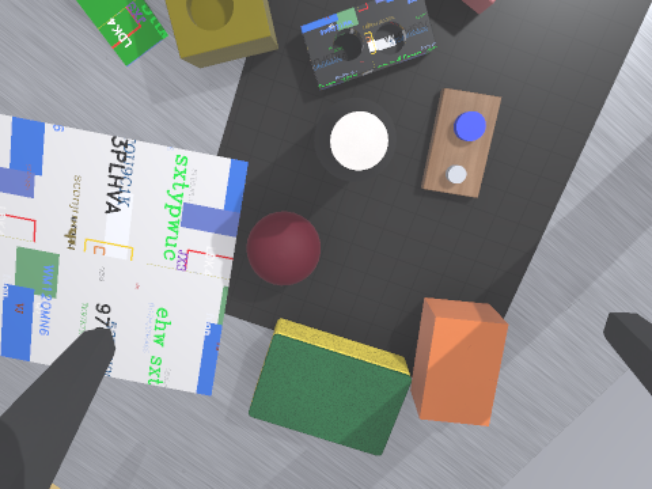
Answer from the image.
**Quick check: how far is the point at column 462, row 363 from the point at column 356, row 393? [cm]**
8.5 cm

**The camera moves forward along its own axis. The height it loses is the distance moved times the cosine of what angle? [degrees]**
13 degrees

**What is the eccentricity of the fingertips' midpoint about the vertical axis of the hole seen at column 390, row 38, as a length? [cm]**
11.5 cm

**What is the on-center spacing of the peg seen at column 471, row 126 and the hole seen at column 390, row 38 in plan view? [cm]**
8.6 cm

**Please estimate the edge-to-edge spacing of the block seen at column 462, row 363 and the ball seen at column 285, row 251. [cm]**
9.6 cm

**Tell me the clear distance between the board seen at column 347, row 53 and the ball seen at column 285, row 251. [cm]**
9.3 cm

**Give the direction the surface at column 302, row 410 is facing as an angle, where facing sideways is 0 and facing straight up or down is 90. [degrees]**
90 degrees

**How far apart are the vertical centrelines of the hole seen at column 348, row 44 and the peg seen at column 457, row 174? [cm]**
12.4 cm

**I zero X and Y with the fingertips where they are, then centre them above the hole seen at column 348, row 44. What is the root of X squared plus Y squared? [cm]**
10.6 cm

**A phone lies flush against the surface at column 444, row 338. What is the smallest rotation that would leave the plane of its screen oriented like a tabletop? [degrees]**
0 degrees

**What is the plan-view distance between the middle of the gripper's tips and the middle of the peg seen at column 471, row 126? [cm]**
10.9 cm

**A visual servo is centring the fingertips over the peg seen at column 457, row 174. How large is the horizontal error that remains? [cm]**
9.0 cm

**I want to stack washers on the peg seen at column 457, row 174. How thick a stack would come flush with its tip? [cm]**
0.9 cm

